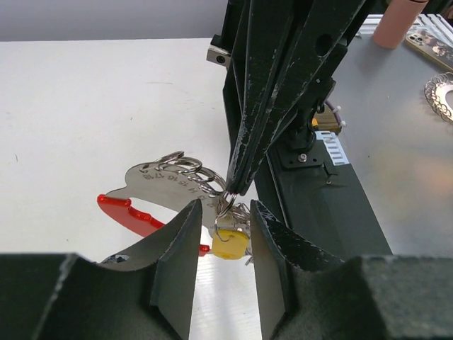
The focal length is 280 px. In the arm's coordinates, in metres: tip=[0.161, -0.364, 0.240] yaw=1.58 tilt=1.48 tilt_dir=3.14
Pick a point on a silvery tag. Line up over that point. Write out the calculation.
Silvery tag: pixel (164, 187)
Where the gripper would land: (223, 216)
Error right in the image: about -0.034 m
Error up in the image: about 0.012 m
Image right, in the arm's axes = (cos(yaw), sin(yaw)) = (cos(1.58), sin(1.58)) = (-0.009, 1.000)
Image up, in the arm's axes = (-sin(yaw), cos(yaw)) = (-1.000, -0.009)
Move = error right * image right + error up * image up = -0.034 * (-0.009, 1.000) + 0.012 * (-1.000, -0.009) = (-0.012, -0.034) m
Target = tip + move = (0.161, -0.364) + (-0.012, -0.034) = (0.149, -0.398) m
Length of the move = sqrt((-0.012)^2 + (-0.034)^2) = 0.036 m
Lined up before the move (within 0.02 m)? 0.036 >= 0.02, so no
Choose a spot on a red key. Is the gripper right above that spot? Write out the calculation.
Red key: pixel (131, 210)
Where the gripper would land: (223, 216)
Error right in the image: about -0.058 m
Error up in the image: about 0.012 m
Image right, in the arm's axes = (cos(yaw), sin(yaw)) = (cos(1.58), sin(1.58)) = (-0.009, 1.000)
Image up, in the arm's axes = (-sin(yaw), cos(yaw)) = (-1.000, -0.009)
Move = error right * image right + error up * image up = -0.058 * (-0.009, 1.000) + 0.012 * (-1.000, -0.009) = (-0.011, -0.058) m
Target = tip + move = (0.161, -0.364) + (-0.011, -0.058) = (0.150, -0.422) m
Length of the move = sqrt((-0.011)^2 + (-0.058)^2) = 0.059 m
Lined up (within 0.02 m)? 0.059 >= 0.02, so no
